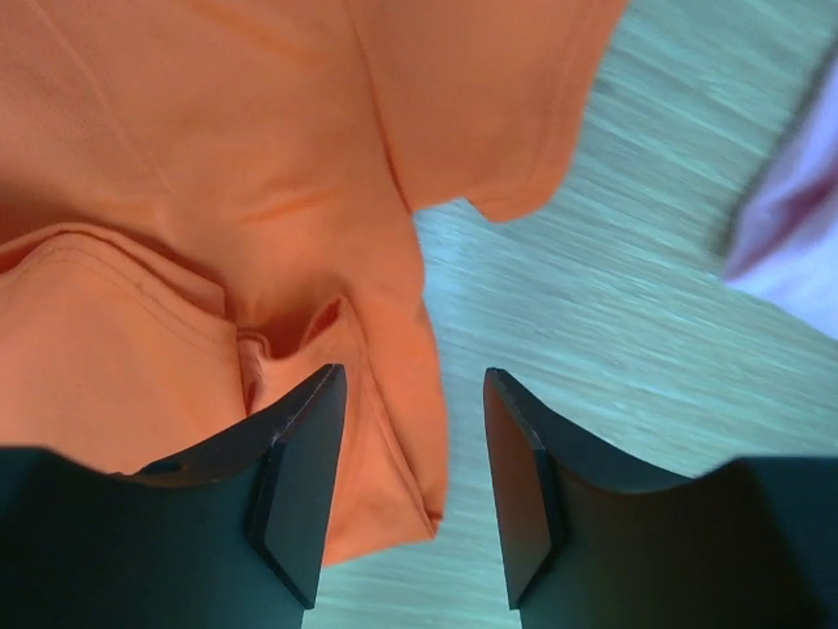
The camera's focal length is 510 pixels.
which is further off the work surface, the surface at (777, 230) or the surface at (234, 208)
The surface at (777, 230)
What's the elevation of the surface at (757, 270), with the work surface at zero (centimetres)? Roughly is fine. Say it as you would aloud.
Three centimetres
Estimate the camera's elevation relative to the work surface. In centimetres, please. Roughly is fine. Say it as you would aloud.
Twenty-one centimetres
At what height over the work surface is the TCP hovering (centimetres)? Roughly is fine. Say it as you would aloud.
Nine centimetres
